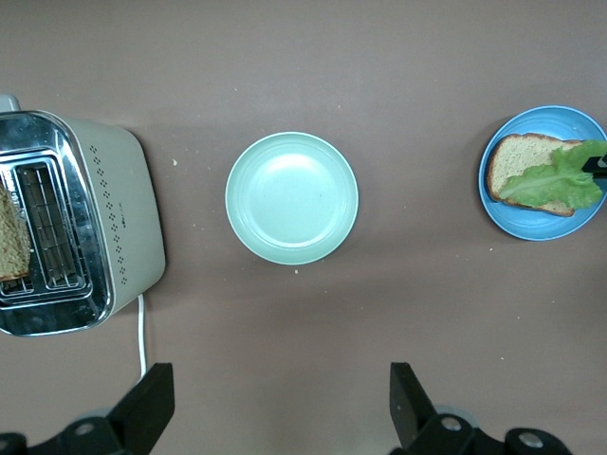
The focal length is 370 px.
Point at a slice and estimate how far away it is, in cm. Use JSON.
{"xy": [519, 152], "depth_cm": 53.3}
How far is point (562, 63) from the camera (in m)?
0.531
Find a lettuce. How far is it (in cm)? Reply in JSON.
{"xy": [561, 180], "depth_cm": 52.4}
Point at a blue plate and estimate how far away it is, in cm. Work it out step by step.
Pixel: (291, 191)
Endpoints: (226, 198), (358, 198)
Span in pixels = 358 − 226 = 132 px
True span ≈ 19.7 cm
Distance from the camera = focal length × true span / span in pixels = 370 × 19.7 / 132 = 55.2 cm
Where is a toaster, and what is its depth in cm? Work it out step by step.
Pixel: (74, 174)
Endpoints: (82, 119), (82, 329)
Span in pixels = 329 − 119 = 210 px
True span ≈ 24.2 cm
Distance from the camera = focal length × true span / span in pixels = 370 × 24.2 / 210 = 42.6 cm
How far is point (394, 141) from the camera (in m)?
0.554
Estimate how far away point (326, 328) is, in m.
0.606
